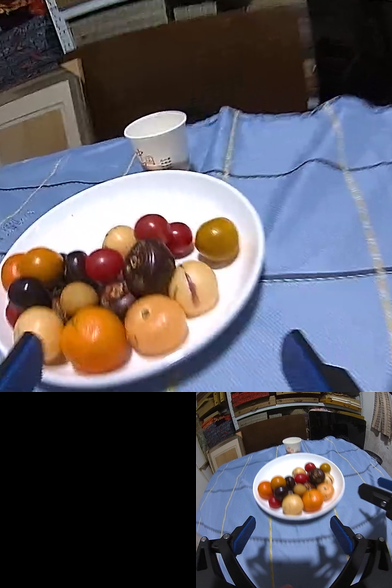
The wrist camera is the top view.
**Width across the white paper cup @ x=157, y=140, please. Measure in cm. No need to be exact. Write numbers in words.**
six centimetres

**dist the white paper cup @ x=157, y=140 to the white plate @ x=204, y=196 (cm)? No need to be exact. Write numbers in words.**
eight centimetres

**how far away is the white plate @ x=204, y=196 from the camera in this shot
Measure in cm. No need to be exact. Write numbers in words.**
thirty-three centimetres

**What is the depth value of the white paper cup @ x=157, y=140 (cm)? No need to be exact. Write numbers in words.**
thirty-four centimetres

